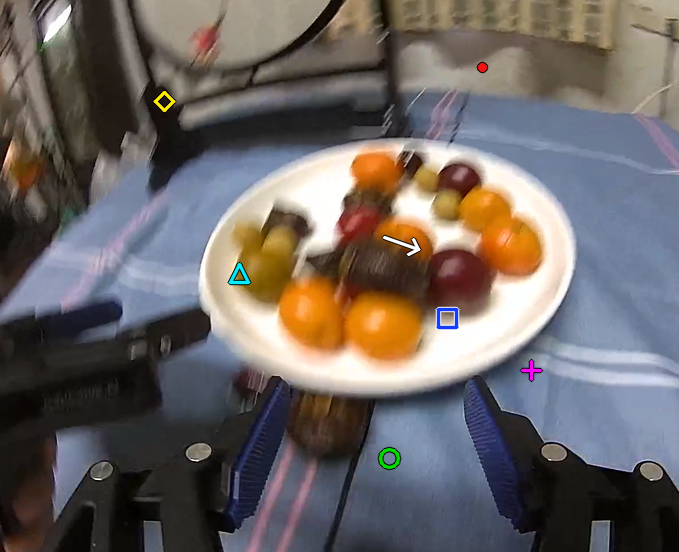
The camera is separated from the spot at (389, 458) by 0.152 m.
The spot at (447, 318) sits 0.200 m from the camera.
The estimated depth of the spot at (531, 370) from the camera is 0.168 m.
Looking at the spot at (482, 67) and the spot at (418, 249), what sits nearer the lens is the spot at (418, 249).
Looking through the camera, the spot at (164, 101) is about 0.434 m away.
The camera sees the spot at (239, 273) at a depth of 0.218 m.
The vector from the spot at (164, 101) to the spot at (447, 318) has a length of 0.492 m.
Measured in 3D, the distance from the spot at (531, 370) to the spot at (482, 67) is 0.971 m.
